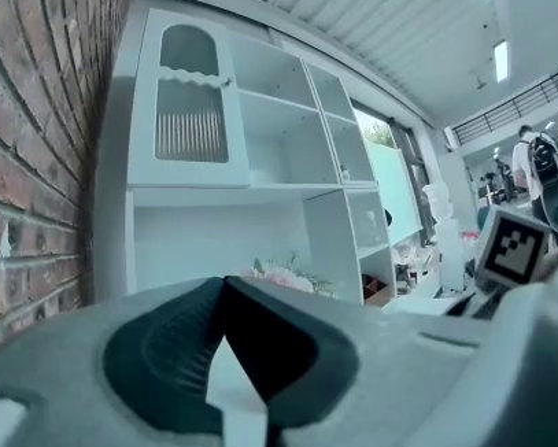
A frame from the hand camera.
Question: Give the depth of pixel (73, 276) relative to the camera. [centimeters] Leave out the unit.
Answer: 32.0

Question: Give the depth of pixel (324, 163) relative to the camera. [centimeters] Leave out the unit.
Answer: 79.7

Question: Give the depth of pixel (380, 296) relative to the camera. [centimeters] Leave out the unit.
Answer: 84.7

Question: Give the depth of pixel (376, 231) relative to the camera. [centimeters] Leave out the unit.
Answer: 92.4

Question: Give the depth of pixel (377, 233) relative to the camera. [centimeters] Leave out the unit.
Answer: 92.6

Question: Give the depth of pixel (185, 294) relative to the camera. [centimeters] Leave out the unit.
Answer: 9.2

